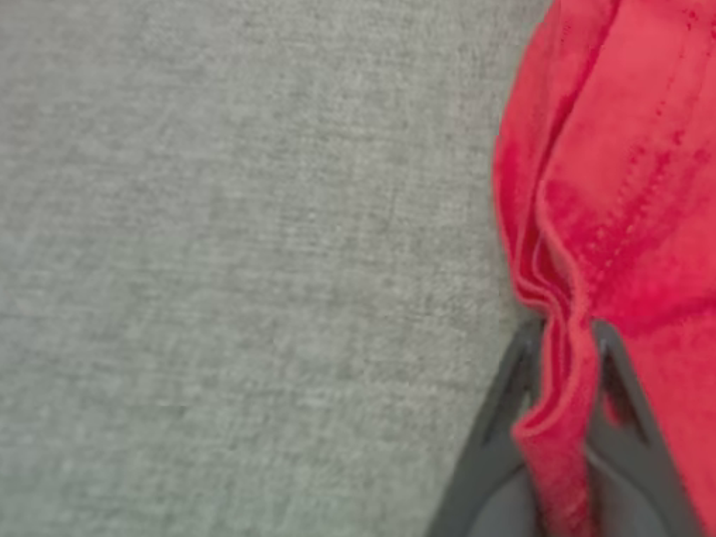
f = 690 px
<question>Tell me the distance from the viewpoint to pixel (465,484).</question>
<answer>Pixel (465,484) appears at a camera distance of 7.3 centimetres.</answer>
<question>I'm trying to tell which is farther from the camera, pixel (141,517) or pixel (145,234).</question>
<answer>In terms of distance to the camera, between pixel (141,517) and pixel (145,234) the larger belongs to pixel (145,234).</answer>
<question>Can you tell how far pixel (7,502) is from the camera?</question>
<answer>The range from the camera to pixel (7,502) is 9.5 centimetres.</answer>
<question>Camera distance of pixel (58,200)?</question>
<answer>From the lens, pixel (58,200) is about 12.3 centimetres away.</answer>
